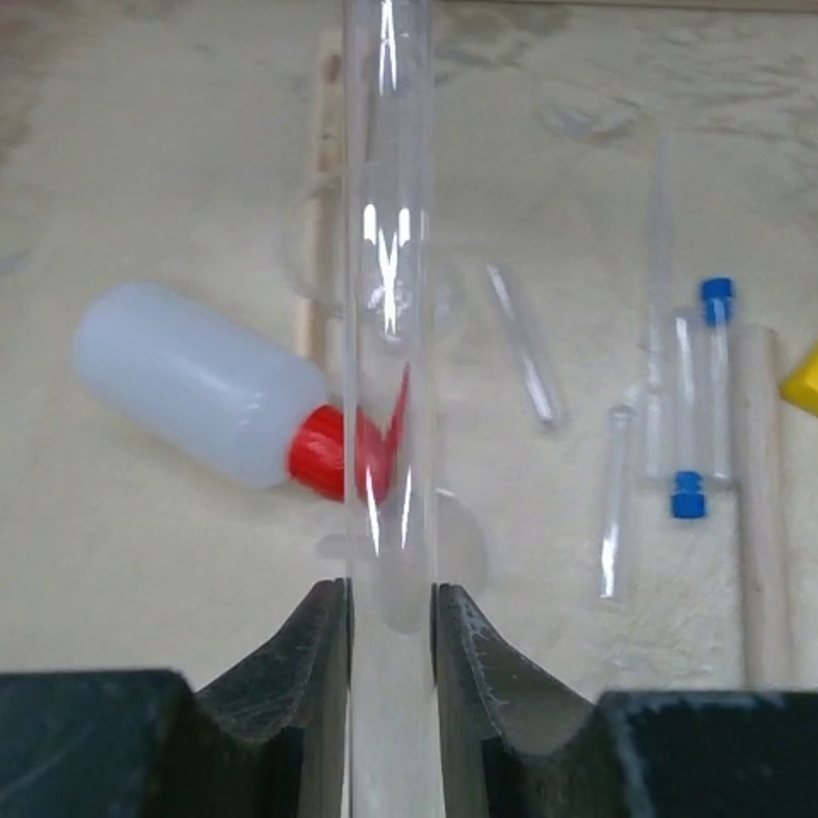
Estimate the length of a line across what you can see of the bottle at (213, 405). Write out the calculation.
True size ≈ 5.6 cm
Edges: (189, 453), (252, 333)
Size in pixels = √((252 − 189)² + (453 − 333)²) = 136 px
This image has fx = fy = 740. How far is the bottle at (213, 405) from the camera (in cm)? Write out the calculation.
Distance = focal length × true size / size in pixels = 740 × 5.6 / 136 = 30.5 cm
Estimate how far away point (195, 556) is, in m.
0.338
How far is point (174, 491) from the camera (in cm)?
34.9
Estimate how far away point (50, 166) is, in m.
0.418
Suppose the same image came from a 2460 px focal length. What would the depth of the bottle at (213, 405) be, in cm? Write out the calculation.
Distance = focal length × true size / size in pixels = 2460 × 5.6 / 136 = 101.3 cm
